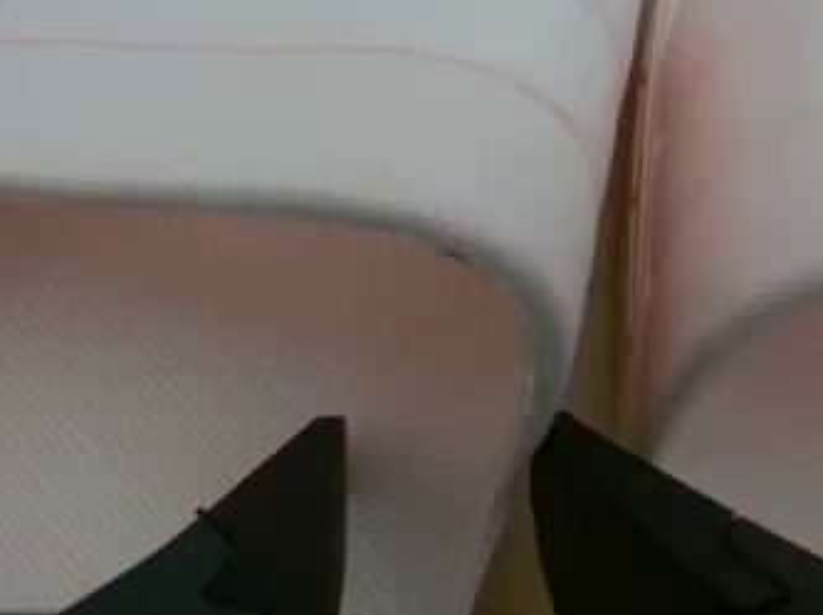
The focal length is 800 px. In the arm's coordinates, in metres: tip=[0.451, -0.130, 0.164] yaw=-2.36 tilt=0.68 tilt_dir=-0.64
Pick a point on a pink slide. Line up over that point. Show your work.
Pink slide: pixel (216, 196)
Spot straight below the gripper: (436, 447)
Gap right in the image ≈ -0.021 m
Gap up in the image ≈ 0.021 m
Image right, in the arm's axes = (cos(yaw), sin(yaw)) = (cos(-2.36), sin(-2.36)) = (-0.710, -0.704)
Image up, in the arm's axes = (-sin(yaw), cos(yaw)) = (0.704, -0.710)
Move = gap right × image right + gap up × image up = -0.021 × (-0.710, -0.704) + 0.021 × (0.704, -0.710) = (0.030, 0.000) m
Target = tip + move = (0.451, -0.130) + (0.030, 0.000) = (0.481, -0.130) m
Distance to move = √(0.030² + 0.000²) = 0.030 m
Already lined up (within 0.02 m)? 0.030 ≥ 0.02, so no
